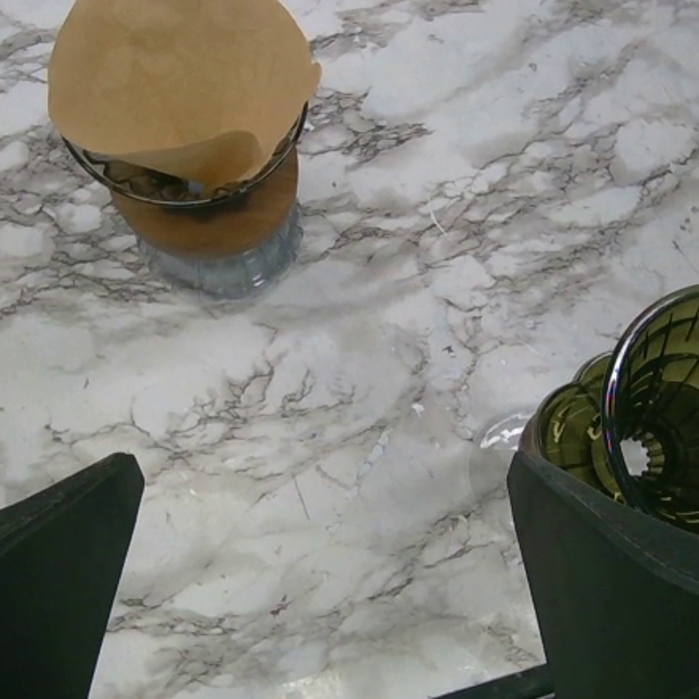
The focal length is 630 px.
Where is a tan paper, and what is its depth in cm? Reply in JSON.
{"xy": [183, 88], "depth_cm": 29.3}
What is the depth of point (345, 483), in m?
0.40
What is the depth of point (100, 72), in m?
0.27
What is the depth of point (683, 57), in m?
0.50
